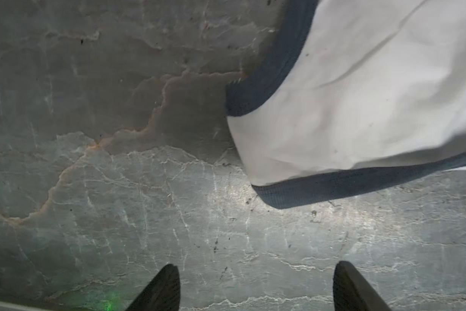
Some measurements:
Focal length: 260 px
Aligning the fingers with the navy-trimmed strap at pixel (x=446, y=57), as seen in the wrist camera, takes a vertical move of 5.9cm up.
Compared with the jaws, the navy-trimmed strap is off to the right.
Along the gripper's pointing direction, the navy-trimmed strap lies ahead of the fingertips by 9.9cm.
